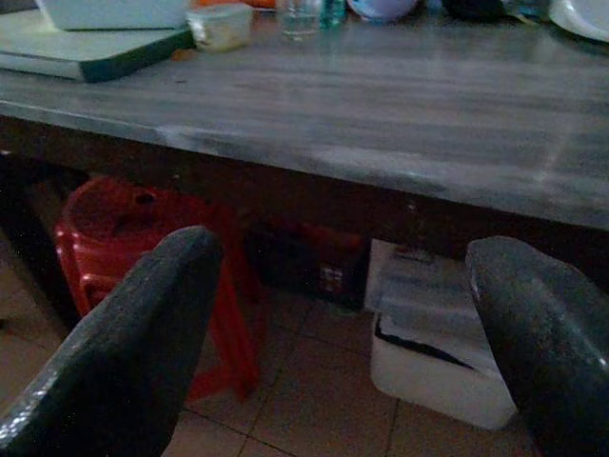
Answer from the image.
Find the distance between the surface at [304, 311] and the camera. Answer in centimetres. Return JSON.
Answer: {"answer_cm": 105}
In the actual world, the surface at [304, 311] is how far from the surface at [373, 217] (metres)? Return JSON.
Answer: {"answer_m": 0.80}
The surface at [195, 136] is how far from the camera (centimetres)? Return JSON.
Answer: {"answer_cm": 31}
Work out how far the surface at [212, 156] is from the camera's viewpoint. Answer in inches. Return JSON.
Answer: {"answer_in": 12}
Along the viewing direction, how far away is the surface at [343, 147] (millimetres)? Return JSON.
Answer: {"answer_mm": 282}
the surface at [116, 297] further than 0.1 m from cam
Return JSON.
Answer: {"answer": false}
